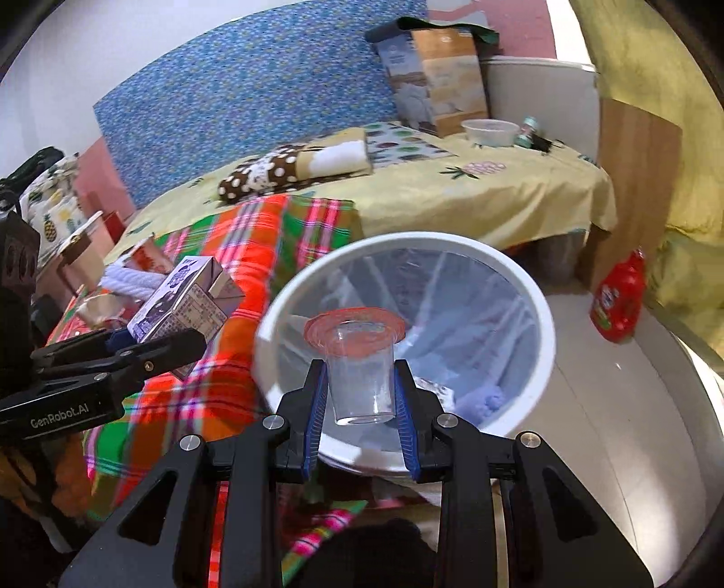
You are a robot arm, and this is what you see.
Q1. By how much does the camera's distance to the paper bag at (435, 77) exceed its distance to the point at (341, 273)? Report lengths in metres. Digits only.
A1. 0.498

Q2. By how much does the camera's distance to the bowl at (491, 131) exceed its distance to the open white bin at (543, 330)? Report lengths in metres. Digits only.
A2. 0.599

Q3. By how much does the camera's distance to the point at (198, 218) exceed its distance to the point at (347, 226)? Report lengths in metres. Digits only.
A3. 0.251

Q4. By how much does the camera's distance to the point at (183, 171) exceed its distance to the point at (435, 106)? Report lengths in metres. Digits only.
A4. 0.330

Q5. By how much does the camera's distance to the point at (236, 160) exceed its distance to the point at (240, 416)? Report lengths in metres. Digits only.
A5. 1.086

